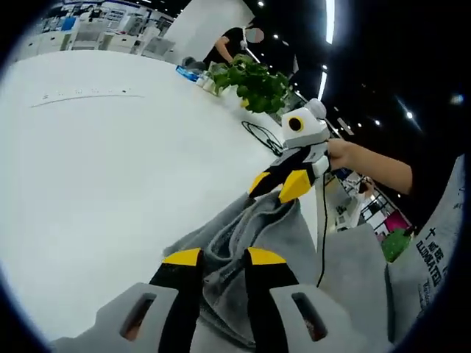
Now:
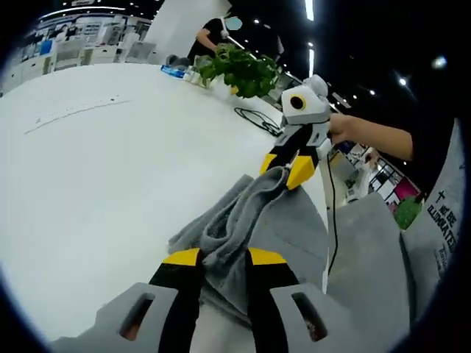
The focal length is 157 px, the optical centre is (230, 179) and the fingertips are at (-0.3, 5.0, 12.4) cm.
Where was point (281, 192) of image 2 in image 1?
[281, 217]
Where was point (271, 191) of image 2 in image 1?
[272, 214]
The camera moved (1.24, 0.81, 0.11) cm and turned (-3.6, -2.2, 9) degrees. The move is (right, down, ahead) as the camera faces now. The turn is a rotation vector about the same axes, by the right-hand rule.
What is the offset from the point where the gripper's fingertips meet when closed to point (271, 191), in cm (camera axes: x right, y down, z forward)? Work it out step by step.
In image 1: (272, 214)
Lens distortion: small
With the camera's turn undone = (272, 214) rotated by (3.6, 2.2, -9) degrees = (282, 197)
Parallax in x = 282 - 271 = 11 px
Pixels from centre = 282 - 230 = 52 px
Depth = (focal length × move right - pixels from centre × move ahead) / parallax = (157 × 1.24 - 52 × 0.11) / 11 = (194.68 - 5.72) / 11 = 188.96 / 11 = 17.2 cm
Right of the camera ≈ 4.7 cm
Down from the camera ≈ 1.4 cm
Offset = (right, down, depth) - fingertips = (4.7, 1.4, 17.2) - (-0.3, 5.0, 12.4) = (5.0, -3.6, 4.8) cm
Between the fingers? no
